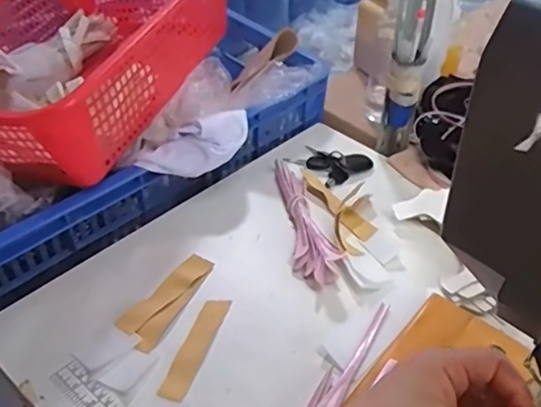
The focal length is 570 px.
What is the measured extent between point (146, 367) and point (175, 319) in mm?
58

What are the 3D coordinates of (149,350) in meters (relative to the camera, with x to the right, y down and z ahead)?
(-0.115, 0.139, 0.550)

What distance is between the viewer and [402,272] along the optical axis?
0.631 metres

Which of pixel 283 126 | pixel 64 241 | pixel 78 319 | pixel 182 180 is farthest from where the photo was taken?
pixel 283 126

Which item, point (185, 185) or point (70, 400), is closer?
point (70, 400)

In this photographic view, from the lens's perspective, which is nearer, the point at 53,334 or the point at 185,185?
the point at 53,334

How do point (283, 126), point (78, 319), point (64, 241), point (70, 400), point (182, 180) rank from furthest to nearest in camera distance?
point (283, 126) > point (182, 180) > point (64, 241) > point (78, 319) > point (70, 400)

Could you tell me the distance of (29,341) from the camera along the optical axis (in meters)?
0.556

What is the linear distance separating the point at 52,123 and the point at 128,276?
172mm

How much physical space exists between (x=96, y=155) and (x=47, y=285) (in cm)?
14.5

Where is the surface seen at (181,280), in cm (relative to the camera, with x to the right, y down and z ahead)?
(-9.3, 8.1, 61.0)

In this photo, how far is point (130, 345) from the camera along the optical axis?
0.550 metres

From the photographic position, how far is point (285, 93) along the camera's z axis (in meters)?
0.746

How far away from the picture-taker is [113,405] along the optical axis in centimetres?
50.8

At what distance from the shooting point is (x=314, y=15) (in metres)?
2.660

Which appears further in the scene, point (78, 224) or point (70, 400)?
point (78, 224)

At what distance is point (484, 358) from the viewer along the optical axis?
12.51 inches

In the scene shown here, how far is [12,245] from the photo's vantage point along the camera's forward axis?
58.5 centimetres

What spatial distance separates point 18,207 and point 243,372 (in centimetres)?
27.7

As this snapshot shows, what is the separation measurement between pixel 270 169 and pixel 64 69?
11.89 inches

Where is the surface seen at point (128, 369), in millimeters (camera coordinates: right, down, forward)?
(-130, 153, 533)

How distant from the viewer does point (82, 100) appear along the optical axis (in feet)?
1.784

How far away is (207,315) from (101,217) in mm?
192
